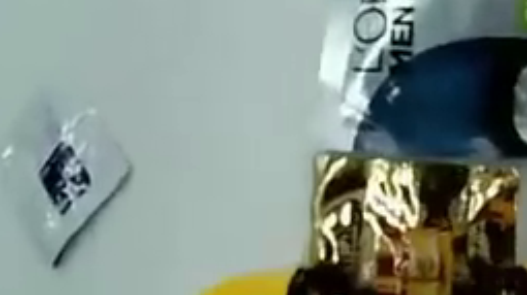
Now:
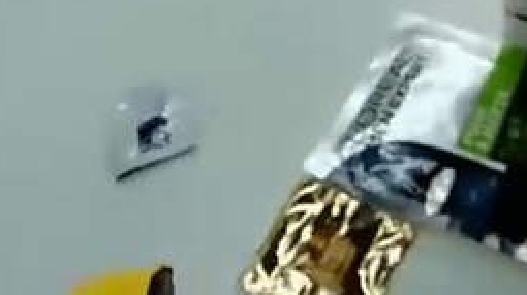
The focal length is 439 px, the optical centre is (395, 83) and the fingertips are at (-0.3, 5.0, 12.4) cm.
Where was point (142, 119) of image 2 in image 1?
[41, 160]
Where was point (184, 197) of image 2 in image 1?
[144, 249]
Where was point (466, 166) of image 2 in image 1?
out of view
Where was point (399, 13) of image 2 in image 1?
out of view
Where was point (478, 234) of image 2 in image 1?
out of view
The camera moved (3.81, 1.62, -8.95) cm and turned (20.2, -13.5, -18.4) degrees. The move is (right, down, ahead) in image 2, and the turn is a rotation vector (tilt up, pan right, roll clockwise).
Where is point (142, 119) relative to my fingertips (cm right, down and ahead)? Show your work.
In image 1: (41, 160)
Lens distortion: too large to triangulate
Depth by eye ~ 24.2 cm
Right of the camera ~ -15.9 cm
Down from the camera ~ 2.2 cm
From the fingertips = (right, down, depth) - fingertips = (-15.9, 2.2, 24.2) - (-0.3, 5.0, 12.4) = (-15.6, -2.8, 11.8) cm
Between the fingers? no
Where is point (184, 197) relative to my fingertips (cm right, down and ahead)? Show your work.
In image 1: (144, 249)
Lens distortion: significant, but it mostly cancels in the depth
With the camera's turn undone = (144, 249) rotated by (-20.2, 13.5, 18.4) degrees = (171, 338)
Disparity in y = 338 - 197 = 141 px
Pixels from centre = 338 - 83 = 255 px
Depth = (focal length * move down - pixels from centre * move ahead) / disparity = (439 * 1.62 - 255 * (-8.95)) / 141 = (711.18 - (-2282.25)) / 141 = 2993.43 / 141 = 21.2 cm
Right of the camera ~ -11.4 cm
Down from the camera ~ 6.1 cm
From the fingertips = (right, down, depth) - fingertips = (-11.4, 6.1, 21.2) - (-0.3, 5.0, 12.4) = (-11.1, 1.1, 8.8) cm
Between the fingers? no
